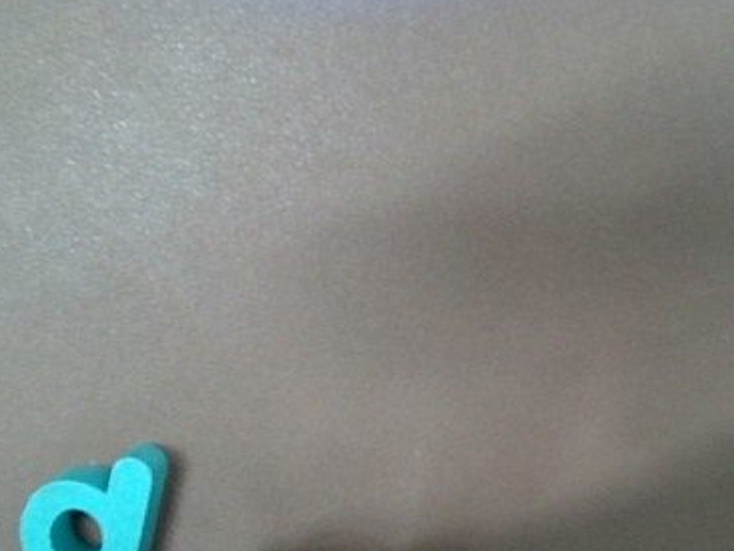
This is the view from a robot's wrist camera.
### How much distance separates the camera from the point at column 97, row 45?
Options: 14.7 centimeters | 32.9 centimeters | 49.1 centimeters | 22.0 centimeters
14.7 centimeters

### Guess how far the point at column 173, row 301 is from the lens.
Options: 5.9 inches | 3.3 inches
5.9 inches

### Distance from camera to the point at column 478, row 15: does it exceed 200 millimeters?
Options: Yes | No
No

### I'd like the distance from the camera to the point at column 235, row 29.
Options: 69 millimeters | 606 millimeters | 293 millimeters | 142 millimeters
142 millimeters

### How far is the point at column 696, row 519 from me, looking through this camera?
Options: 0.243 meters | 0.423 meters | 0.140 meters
0.140 meters

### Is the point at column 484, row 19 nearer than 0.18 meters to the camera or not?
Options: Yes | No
Yes

